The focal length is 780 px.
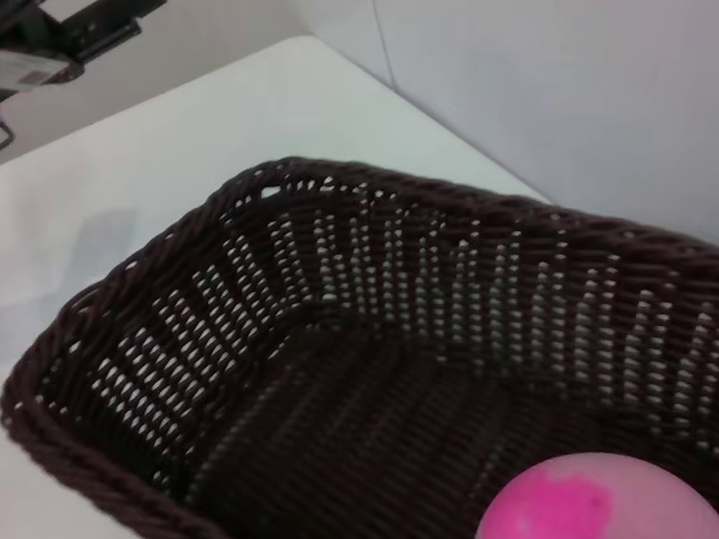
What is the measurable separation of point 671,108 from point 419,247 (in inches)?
4.95

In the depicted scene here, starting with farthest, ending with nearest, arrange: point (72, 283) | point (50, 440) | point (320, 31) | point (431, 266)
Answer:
point (320, 31), point (72, 283), point (431, 266), point (50, 440)

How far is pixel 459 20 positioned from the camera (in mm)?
481

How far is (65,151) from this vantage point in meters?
0.71

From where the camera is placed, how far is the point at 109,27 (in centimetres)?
46.7

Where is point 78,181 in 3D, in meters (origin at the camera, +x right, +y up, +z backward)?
(-0.232, 0.073, -0.666)

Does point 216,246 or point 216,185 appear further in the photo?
point 216,185

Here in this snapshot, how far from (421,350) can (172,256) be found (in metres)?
0.13

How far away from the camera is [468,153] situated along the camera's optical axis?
0.55m

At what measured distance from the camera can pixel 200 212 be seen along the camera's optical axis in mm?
388

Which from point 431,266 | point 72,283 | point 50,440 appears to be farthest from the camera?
point 72,283

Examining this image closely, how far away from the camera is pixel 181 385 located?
0.39 metres

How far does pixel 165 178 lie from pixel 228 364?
10.41 inches

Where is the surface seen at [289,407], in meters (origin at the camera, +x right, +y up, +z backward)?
(-0.036, -0.070, -0.400)

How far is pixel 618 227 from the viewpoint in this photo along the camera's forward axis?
308 mm

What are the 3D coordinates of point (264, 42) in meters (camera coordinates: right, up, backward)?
(-0.102, 0.244, -0.857)

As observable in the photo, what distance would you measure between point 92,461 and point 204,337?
113mm

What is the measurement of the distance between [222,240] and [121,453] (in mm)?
111

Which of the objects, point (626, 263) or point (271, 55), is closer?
point (626, 263)

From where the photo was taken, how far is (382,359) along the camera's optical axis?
400 millimetres

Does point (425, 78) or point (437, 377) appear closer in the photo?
point (437, 377)

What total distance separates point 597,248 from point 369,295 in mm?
129

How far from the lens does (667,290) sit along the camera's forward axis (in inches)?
11.77
